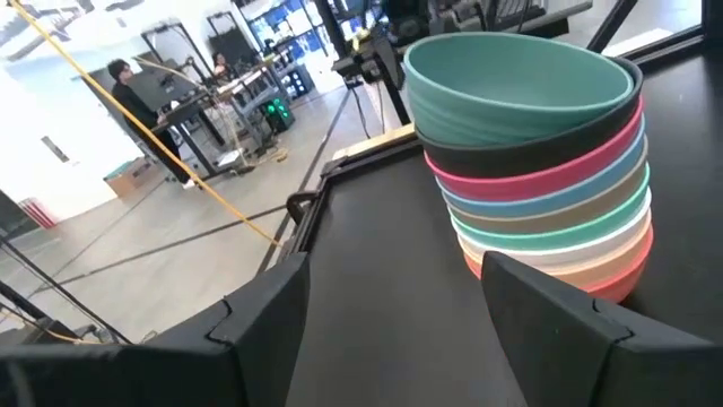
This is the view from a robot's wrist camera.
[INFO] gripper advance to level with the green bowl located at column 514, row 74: 22.2 centimeters
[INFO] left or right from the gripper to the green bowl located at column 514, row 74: Right
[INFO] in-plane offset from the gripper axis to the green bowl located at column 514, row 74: Right by 11.3 centimeters, then up by 5.6 centimeters
